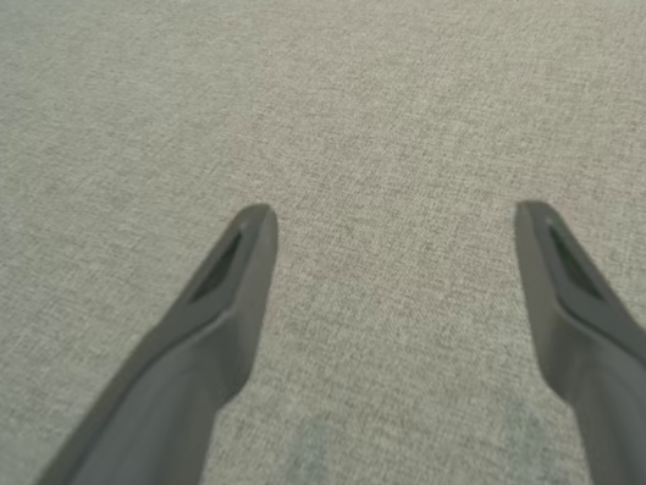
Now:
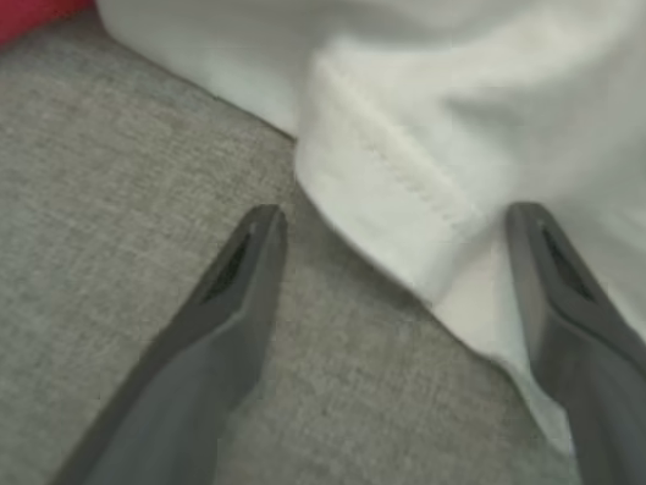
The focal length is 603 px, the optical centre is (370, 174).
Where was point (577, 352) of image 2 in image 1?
on the gripper
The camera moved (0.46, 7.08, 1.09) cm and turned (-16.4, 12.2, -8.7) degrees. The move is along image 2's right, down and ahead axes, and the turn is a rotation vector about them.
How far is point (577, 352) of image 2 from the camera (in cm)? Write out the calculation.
Same point in image 1: it moves with the camera, so can't triangulate
Depth ≈ 7.9 cm
